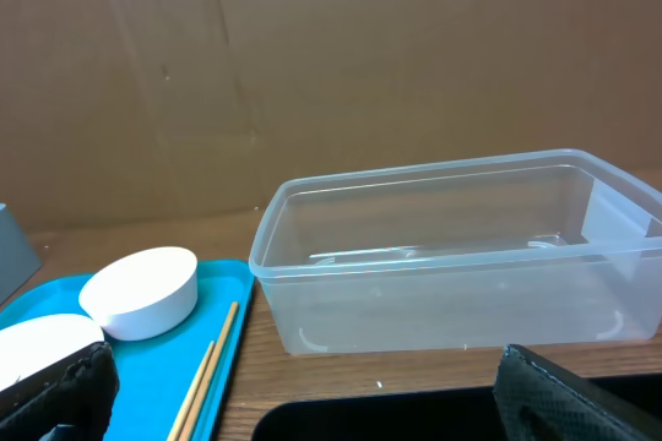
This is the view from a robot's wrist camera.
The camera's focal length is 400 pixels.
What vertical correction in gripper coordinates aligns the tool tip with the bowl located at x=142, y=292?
Down: 6.1 inches.

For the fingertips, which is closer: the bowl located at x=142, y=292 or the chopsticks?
The chopsticks.

